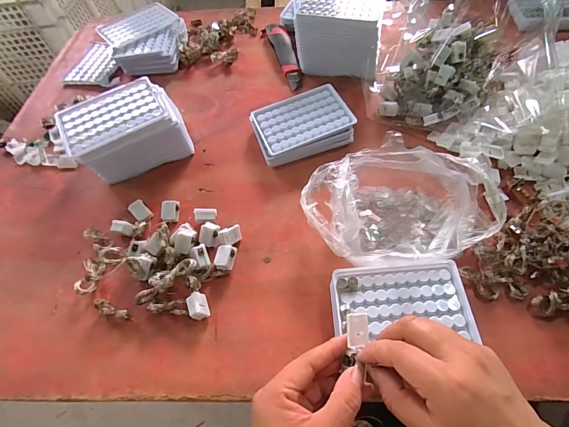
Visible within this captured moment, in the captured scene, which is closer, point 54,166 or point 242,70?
point 54,166

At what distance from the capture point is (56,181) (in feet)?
1.716

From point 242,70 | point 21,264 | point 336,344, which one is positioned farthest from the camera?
point 242,70

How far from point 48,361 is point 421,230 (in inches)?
17.15

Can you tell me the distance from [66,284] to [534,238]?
54.2 centimetres

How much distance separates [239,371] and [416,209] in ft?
0.916

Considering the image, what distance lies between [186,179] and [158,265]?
0.438 feet

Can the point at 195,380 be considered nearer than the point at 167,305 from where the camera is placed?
Yes

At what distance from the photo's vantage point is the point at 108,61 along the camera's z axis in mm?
652

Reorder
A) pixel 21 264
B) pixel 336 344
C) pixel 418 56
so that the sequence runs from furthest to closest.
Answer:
pixel 418 56 > pixel 21 264 > pixel 336 344

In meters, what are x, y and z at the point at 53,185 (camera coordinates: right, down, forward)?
(-0.326, -0.039, 0.520)

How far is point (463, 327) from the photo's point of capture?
12.53 inches

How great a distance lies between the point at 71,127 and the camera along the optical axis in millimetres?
477

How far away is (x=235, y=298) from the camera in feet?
1.289

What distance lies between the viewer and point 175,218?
1.488ft

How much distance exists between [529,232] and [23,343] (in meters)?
0.572

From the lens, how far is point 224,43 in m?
0.662

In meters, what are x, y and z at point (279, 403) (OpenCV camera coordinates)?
(-0.003, 0.136, 0.247)

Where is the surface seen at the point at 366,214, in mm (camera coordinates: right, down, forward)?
(106, 1, 430)

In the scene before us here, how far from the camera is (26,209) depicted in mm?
502

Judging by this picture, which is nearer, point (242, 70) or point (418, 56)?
point (418, 56)

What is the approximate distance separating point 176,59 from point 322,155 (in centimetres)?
33.3

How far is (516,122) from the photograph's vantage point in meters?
0.436
